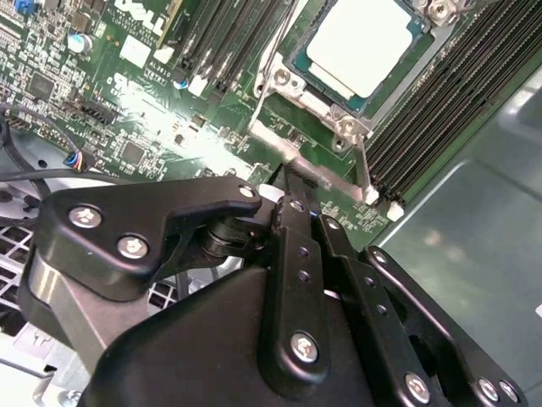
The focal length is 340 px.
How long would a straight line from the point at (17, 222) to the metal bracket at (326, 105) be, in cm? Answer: 20.9 cm
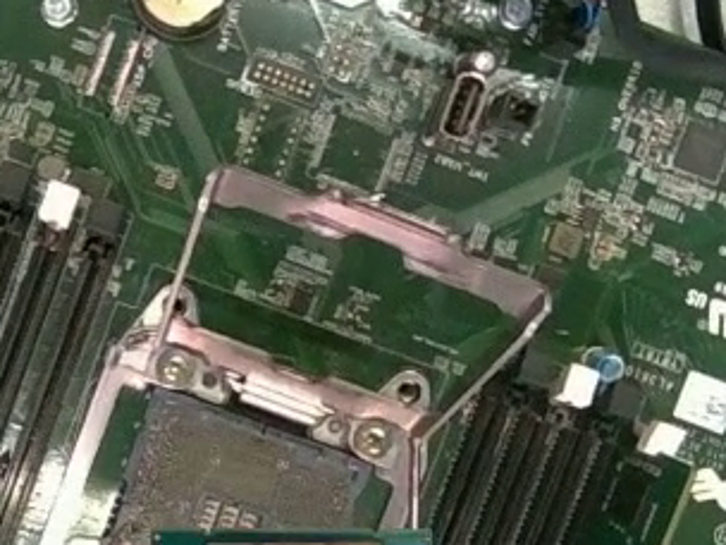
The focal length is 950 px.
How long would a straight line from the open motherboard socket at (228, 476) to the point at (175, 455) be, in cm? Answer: 1.3 cm
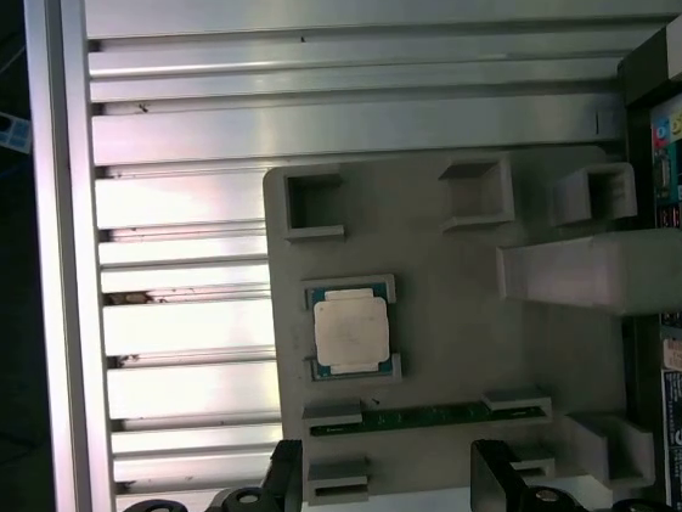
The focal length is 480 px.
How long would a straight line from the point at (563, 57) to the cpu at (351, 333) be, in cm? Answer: 22.3 cm
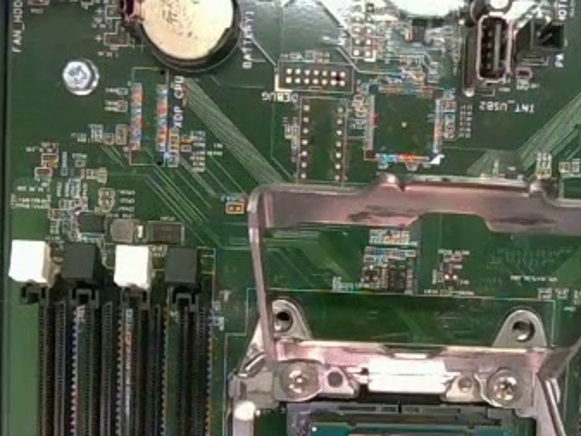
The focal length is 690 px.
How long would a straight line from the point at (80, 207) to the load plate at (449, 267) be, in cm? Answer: 8.5 cm
